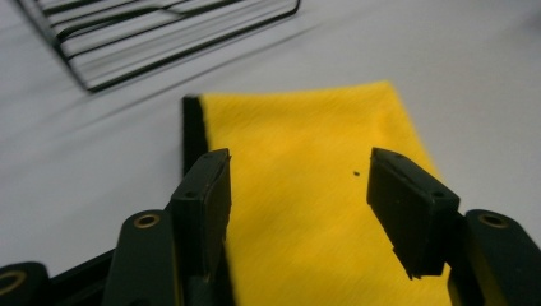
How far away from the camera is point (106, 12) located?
9.78 inches

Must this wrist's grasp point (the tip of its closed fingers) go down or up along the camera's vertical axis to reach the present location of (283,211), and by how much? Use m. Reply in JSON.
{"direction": "down", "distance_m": 0.028}

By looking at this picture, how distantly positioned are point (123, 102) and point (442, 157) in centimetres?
23.4

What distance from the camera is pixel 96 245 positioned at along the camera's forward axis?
0.151 metres

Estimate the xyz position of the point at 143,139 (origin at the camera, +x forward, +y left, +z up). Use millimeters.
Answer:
(186, 86, 9)

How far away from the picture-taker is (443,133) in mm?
209

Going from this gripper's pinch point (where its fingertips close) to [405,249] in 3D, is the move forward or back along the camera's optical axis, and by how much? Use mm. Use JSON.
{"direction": "back", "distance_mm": 37}

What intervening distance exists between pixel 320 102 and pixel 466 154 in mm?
112

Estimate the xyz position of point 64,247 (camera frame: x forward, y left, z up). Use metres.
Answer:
(0.149, 0.112, -0.051)

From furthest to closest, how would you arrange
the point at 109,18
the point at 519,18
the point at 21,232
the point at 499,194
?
the point at 519,18, the point at 109,18, the point at 499,194, the point at 21,232

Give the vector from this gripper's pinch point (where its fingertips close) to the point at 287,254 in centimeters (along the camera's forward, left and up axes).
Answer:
(4.2, 0.0, -5.0)

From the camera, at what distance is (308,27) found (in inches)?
10.25

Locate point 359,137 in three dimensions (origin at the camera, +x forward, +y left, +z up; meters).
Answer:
(0.200, -0.064, 0.012)

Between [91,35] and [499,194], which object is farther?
[91,35]

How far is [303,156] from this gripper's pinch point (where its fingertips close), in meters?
0.076

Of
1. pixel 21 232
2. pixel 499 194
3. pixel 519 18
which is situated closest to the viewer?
pixel 21 232

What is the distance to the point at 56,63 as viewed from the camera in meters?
0.213

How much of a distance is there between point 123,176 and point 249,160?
7.9 centimetres

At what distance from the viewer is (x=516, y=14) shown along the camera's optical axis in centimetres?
29.8

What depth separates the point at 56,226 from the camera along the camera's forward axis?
0.154 meters

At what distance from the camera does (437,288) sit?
15.0cm

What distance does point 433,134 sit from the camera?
207 mm

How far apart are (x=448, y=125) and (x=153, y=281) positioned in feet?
0.759

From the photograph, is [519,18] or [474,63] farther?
[519,18]

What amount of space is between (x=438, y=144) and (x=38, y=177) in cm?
26.8

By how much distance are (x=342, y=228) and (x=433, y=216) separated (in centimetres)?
10.3

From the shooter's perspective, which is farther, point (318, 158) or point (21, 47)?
point (21, 47)
